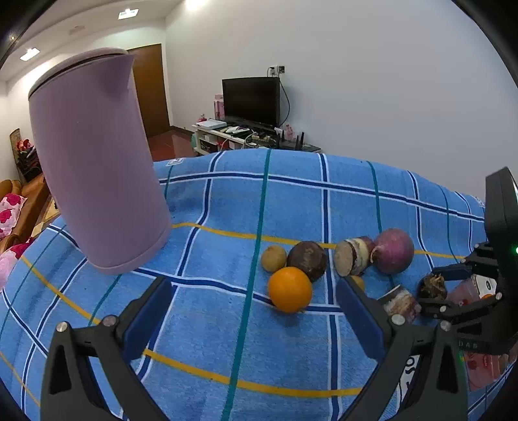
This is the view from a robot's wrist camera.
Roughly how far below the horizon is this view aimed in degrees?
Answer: 37
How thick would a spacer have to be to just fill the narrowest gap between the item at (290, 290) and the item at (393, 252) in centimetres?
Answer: 7.6
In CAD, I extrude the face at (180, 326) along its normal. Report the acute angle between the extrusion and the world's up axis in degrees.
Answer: 0
